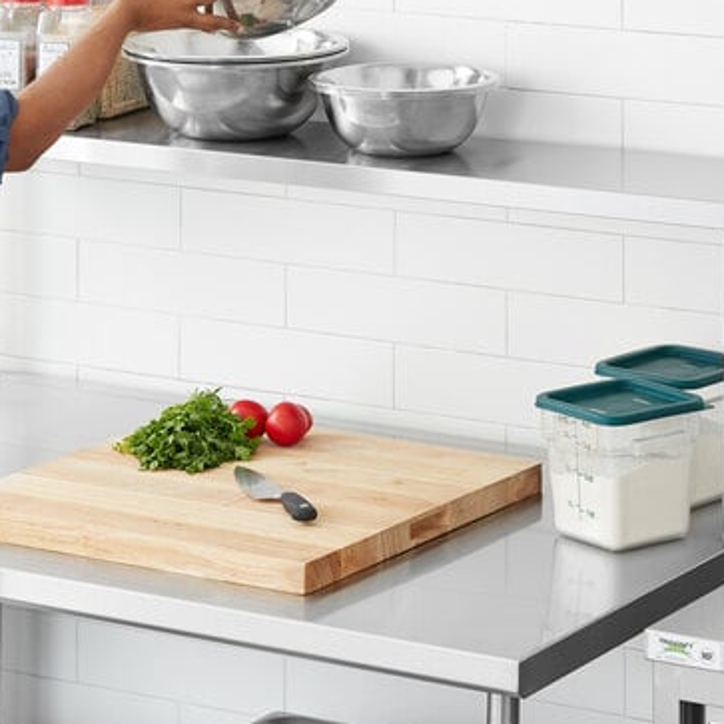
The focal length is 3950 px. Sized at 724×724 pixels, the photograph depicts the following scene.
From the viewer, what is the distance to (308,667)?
586 cm

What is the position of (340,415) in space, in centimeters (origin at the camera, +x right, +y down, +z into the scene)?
(-3, 8, 573)

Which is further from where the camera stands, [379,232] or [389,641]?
[379,232]

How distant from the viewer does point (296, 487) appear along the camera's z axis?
197 inches

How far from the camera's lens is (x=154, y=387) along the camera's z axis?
5.99 m

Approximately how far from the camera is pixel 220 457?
202 inches

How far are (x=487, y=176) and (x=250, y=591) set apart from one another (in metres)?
0.70

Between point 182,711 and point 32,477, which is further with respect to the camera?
point 182,711

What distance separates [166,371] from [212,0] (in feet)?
3.85

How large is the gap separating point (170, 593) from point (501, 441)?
1113 millimetres

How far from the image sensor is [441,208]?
5.54 metres

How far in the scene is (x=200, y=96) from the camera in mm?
5231

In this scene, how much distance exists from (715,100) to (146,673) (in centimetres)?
145

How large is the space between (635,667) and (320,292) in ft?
2.40

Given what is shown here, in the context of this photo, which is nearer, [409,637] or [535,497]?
[409,637]

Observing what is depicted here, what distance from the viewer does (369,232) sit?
5637 millimetres

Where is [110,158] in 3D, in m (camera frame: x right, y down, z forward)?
(-0.34, -0.28, 5.33)

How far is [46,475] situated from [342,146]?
24.1 inches

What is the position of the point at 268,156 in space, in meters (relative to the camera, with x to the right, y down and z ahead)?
(-0.12, -0.27, 5.16)

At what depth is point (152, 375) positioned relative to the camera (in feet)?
19.6

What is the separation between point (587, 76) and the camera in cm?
533
